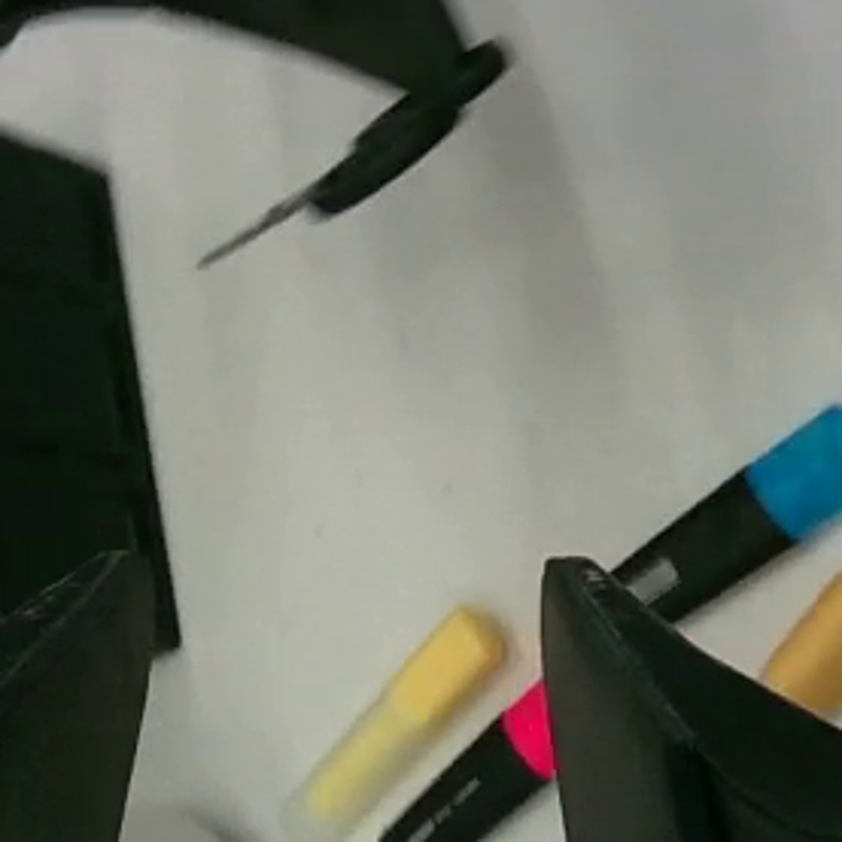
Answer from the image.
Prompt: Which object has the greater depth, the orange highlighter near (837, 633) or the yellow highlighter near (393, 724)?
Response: The yellow highlighter.

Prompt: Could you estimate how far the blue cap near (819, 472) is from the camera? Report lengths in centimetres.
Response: 33.6 centimetres.

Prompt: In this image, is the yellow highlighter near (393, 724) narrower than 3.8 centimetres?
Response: Yes.

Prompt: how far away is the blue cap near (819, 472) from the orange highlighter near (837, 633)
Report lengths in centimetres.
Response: 4.6 centimetres.

